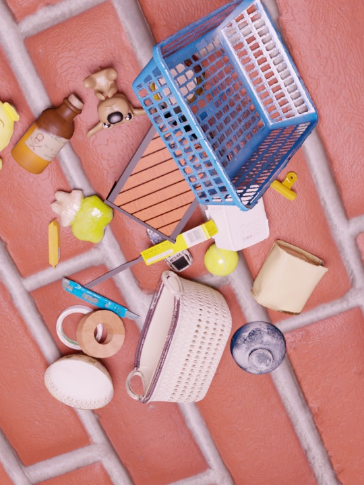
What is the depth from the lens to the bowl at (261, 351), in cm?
124.4
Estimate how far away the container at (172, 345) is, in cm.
118.2
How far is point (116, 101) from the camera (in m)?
1.026
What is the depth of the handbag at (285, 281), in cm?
118.4
